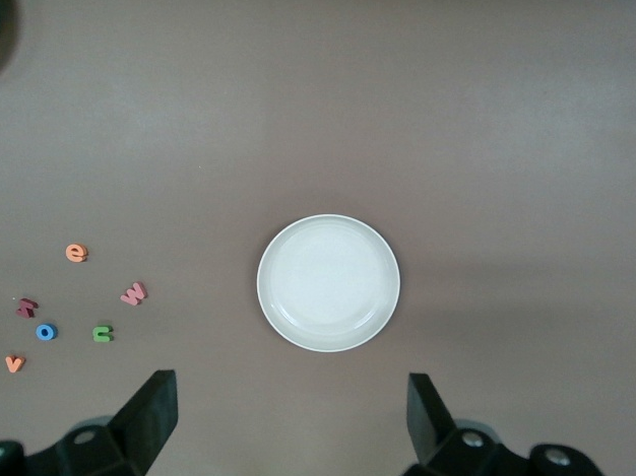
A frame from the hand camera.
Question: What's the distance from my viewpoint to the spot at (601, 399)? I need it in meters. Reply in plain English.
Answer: The camera sees the spot at (601, 399) at a depth of 0.593 m.

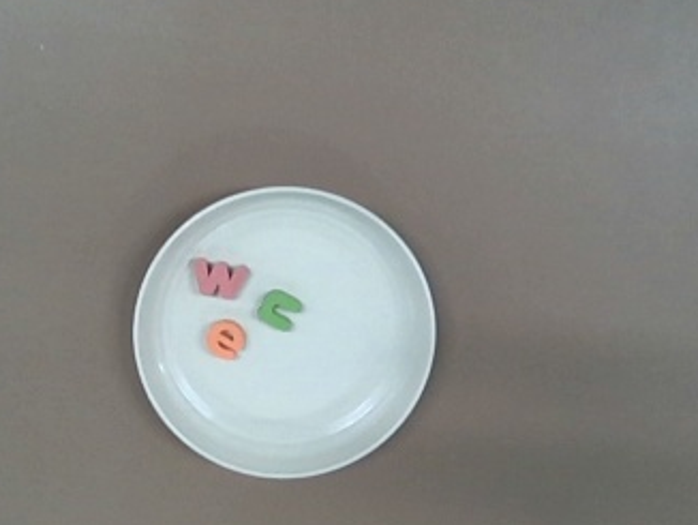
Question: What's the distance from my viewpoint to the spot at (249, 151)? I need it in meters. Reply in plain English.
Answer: The camera sees the spot at (249, 151) at a depth of 0.543 m.

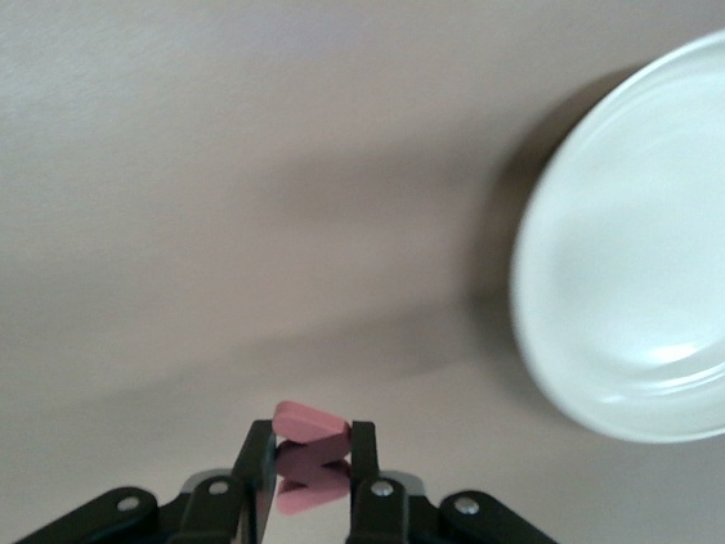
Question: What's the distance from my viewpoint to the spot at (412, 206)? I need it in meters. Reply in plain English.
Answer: The camera sees the spot at (412, 206) at a depth of 0.234 m.

